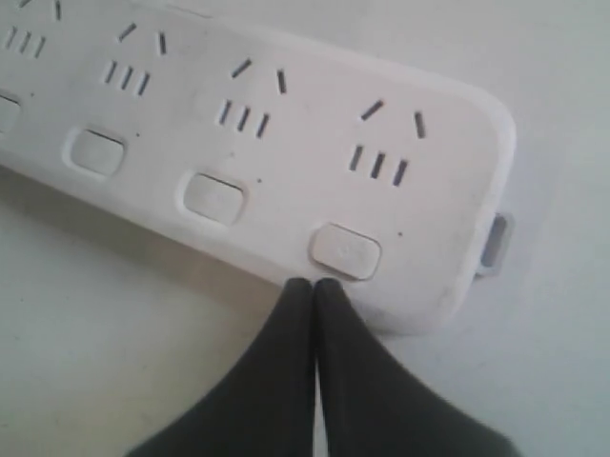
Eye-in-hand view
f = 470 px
Input: The end switch: how long? (in m) Return JSON.
Output: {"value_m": 0.018}
Input: Looking at the end switch, how wide is it? (in m) Return JSON.
Output: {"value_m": 0.011}
Input: I'd like the distance from the camera to the end switch. (in m) Return JSON.
Output: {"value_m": 0.120}
